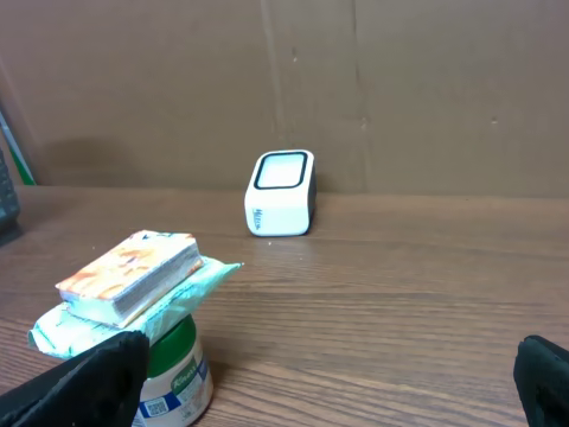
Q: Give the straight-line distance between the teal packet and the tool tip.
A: 8.6 in
